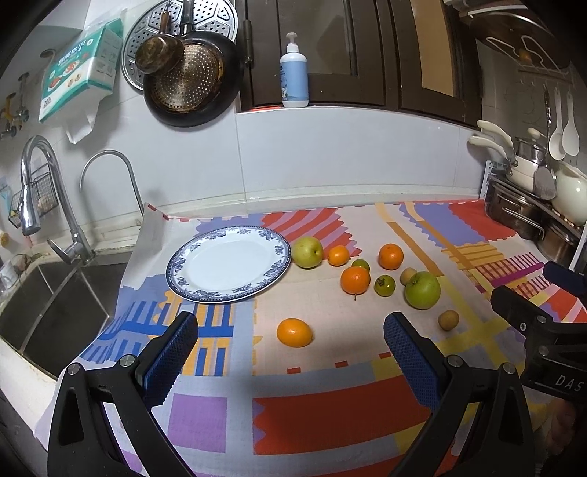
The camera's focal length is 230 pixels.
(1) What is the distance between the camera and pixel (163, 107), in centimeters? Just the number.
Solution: 33.8
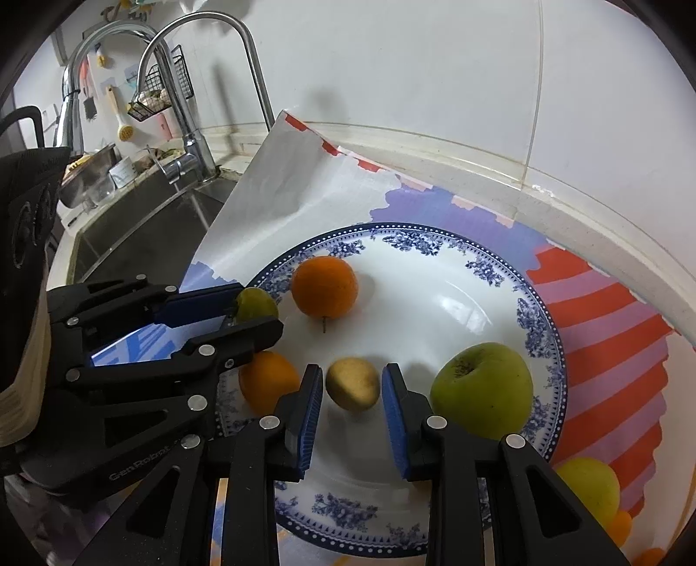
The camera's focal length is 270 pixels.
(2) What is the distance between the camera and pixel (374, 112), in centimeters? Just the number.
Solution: 23.6
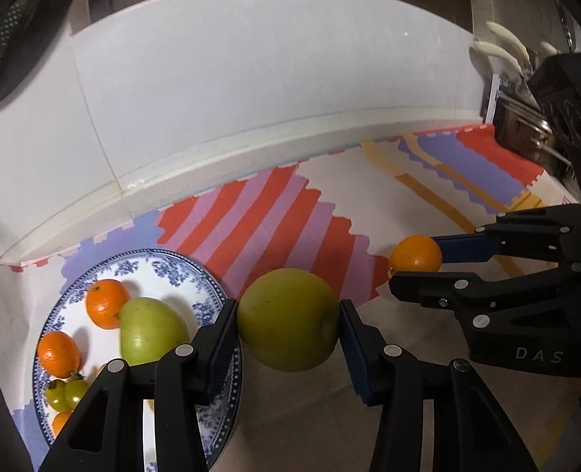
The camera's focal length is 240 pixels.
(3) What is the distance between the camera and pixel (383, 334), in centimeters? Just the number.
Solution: 13.9
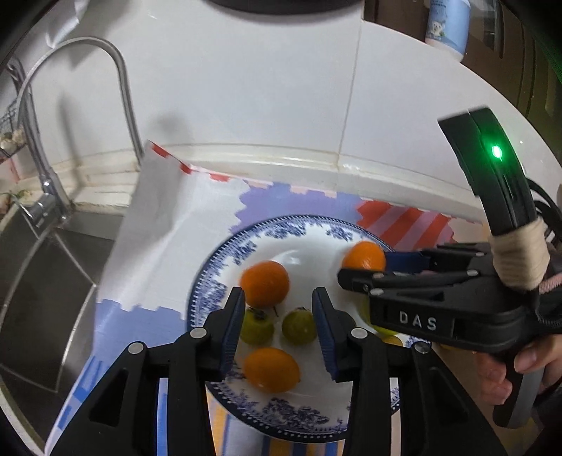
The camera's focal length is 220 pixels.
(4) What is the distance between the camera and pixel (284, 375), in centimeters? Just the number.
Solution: 11.7
